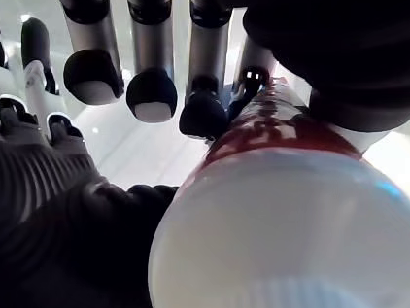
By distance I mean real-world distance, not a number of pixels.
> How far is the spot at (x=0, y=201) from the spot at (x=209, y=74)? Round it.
~4 inches
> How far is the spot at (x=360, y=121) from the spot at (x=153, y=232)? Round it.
~3 inches
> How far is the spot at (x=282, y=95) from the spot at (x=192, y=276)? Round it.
~4 inches
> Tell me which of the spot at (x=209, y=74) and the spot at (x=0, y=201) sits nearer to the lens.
the spot at (x=0, y=201)
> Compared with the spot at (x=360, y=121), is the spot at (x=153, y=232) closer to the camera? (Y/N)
N
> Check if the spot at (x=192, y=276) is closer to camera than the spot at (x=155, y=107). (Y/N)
Y
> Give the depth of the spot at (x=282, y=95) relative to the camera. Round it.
~5 inches
